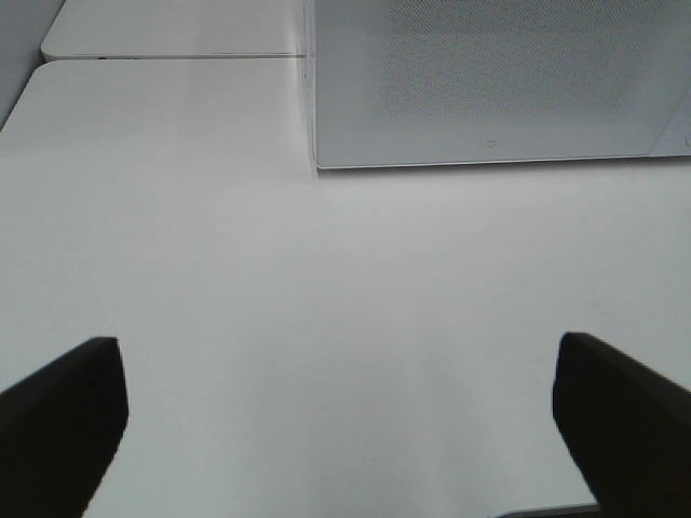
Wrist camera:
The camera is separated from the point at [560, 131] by 51 centimeters.
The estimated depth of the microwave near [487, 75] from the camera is 46 centimeters.
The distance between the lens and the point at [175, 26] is 73 centimeters.
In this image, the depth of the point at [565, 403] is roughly 12 centimeters.
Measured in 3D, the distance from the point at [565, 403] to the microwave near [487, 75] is 39 centimeters.
